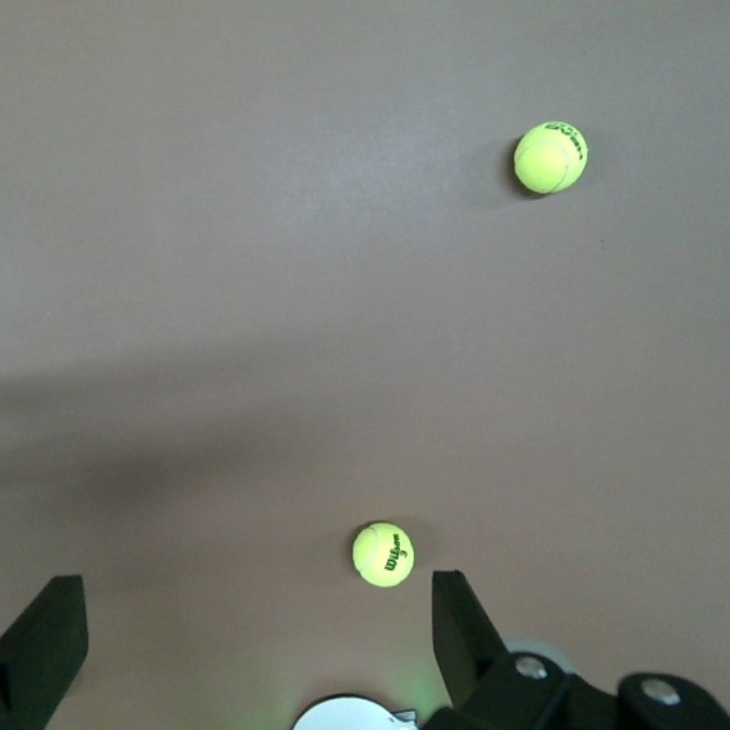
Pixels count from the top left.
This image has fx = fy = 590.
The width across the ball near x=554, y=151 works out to 66 mm.
